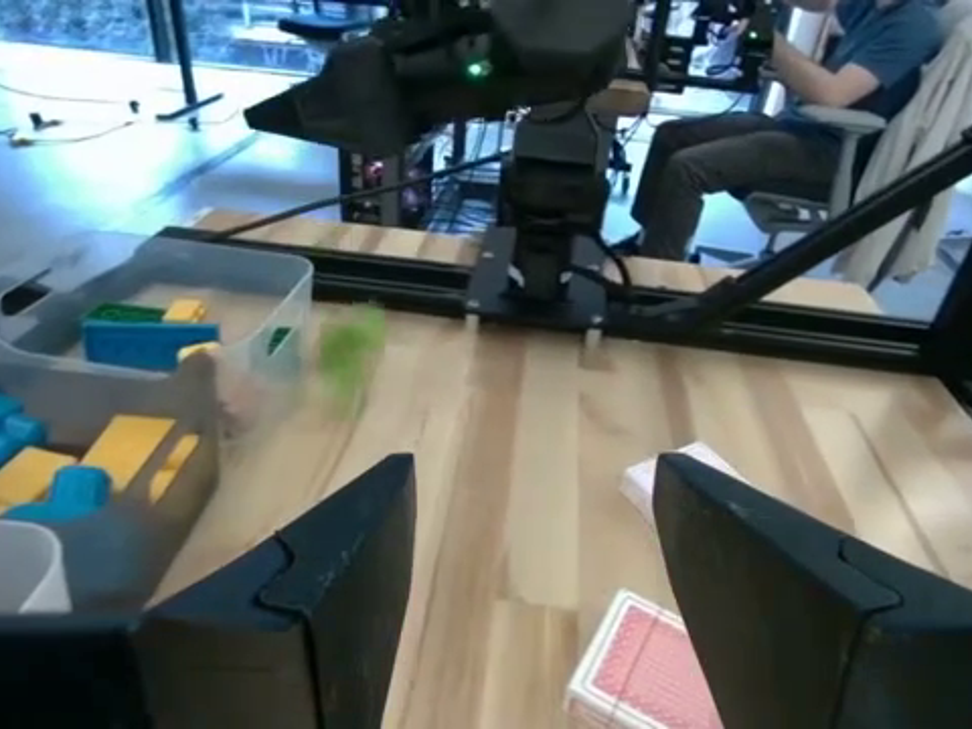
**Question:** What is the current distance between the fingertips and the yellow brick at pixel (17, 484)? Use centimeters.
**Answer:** 34.5 cm

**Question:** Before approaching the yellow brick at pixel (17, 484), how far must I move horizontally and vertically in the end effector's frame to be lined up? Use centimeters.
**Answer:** left: 25.5 cm, down: 11.6 cm

